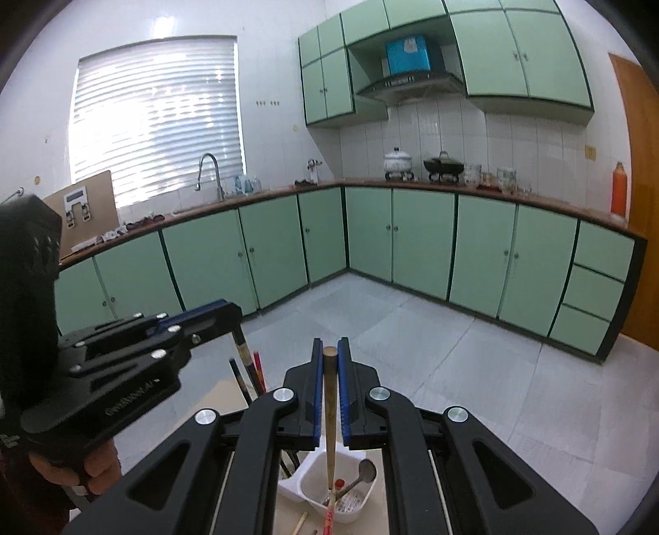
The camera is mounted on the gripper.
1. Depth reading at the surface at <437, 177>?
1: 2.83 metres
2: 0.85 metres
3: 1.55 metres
3
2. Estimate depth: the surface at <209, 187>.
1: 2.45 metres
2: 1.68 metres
2
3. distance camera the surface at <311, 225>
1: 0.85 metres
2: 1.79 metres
2
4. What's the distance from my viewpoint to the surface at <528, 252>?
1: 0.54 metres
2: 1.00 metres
2
